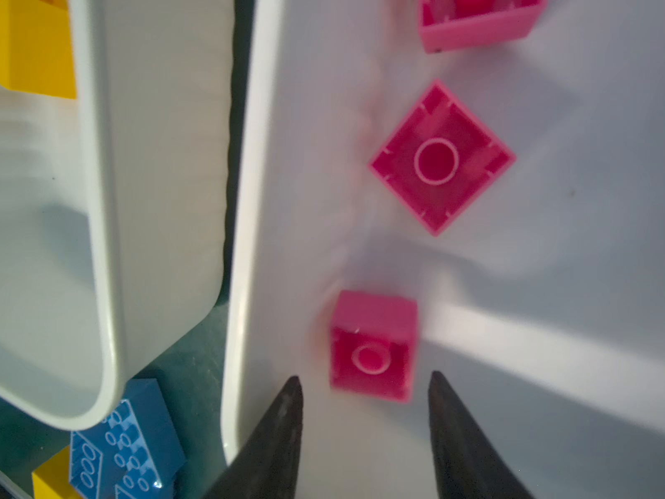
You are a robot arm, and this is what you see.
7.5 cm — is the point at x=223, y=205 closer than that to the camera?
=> No.
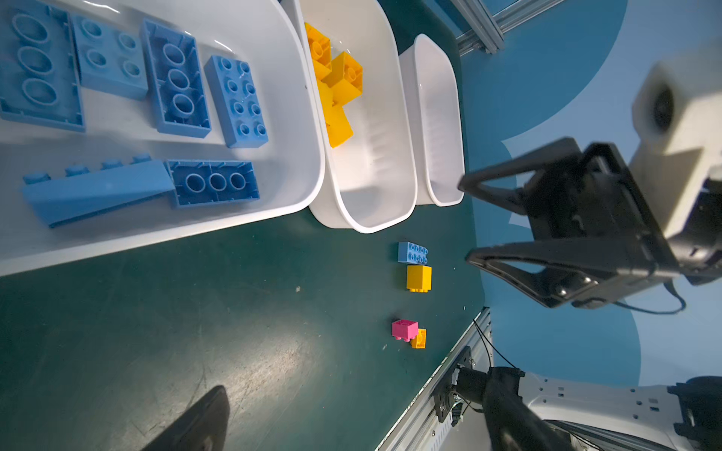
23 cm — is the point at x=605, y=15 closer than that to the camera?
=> No.
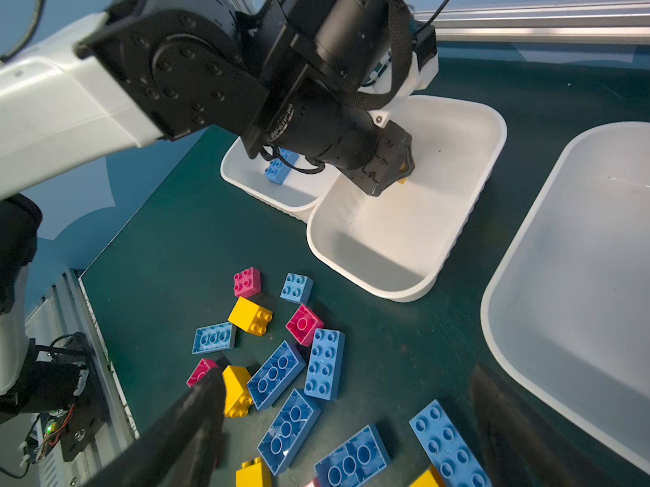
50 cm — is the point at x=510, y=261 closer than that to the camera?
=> Yes.
